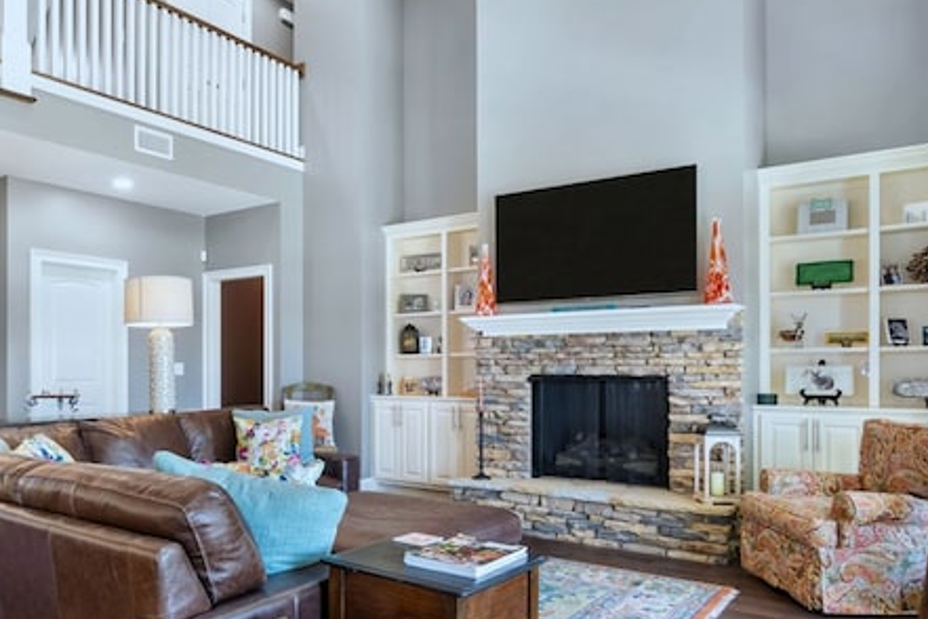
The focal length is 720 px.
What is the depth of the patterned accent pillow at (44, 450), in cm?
335.4
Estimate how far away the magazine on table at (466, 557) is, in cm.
191.8
